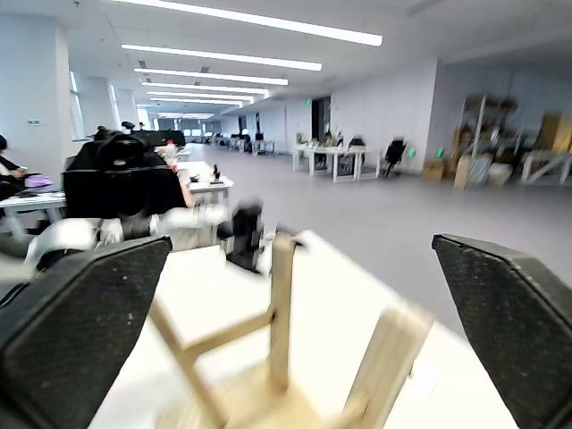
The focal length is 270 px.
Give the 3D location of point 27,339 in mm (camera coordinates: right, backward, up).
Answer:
(-57, -57, -24)

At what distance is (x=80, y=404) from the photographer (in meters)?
0.068

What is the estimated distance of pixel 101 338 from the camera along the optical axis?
0.070 metres

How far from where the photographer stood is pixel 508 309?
64 millimetres

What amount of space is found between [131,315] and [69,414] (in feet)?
0.084

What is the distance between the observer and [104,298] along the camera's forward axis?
0.069 metres

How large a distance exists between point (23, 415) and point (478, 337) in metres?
0.114

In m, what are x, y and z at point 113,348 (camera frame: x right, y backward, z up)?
(-0.049, -0.073, -0.032)

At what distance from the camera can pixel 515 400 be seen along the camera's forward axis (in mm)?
66

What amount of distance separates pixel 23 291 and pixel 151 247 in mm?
30

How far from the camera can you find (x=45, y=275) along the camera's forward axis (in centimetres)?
6.6

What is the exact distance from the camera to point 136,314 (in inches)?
3.16

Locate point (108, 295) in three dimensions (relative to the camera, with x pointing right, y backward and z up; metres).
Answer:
(-0.048, -0.070, -0.017)

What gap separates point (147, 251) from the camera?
3.25 inches

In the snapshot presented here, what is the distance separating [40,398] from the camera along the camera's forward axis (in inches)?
2.38
